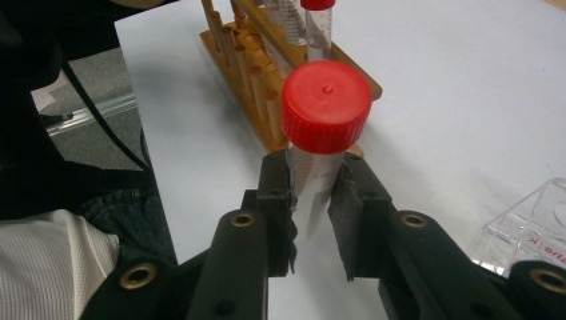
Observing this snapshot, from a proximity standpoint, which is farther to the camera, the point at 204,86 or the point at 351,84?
the point at 204,86

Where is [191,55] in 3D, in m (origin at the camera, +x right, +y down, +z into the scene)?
(-0.110, -0.126, 0.350)

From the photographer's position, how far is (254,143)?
0.886 feet

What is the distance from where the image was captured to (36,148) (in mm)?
357

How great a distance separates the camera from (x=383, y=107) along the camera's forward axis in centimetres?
28.4

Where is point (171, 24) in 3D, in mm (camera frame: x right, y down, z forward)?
(-150, -182, 389)

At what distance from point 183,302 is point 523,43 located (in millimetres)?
424

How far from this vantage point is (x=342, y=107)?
0.171ft

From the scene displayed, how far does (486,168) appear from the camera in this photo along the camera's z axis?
0.784 feet

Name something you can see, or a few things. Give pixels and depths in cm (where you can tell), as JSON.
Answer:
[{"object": "wooden rack", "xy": [258, 63]}, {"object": "tube", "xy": [314, 171], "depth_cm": 7.5}]

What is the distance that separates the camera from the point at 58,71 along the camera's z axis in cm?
31.7

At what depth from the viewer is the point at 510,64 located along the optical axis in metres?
0.306

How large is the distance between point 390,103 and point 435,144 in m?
0.060

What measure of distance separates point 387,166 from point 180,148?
0.615ft

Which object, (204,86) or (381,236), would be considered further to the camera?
(204,86)

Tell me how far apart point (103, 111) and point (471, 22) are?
1295 millimetres

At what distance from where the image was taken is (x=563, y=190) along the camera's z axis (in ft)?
0.506

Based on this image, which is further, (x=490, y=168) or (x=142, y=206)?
(x=142, y=206)
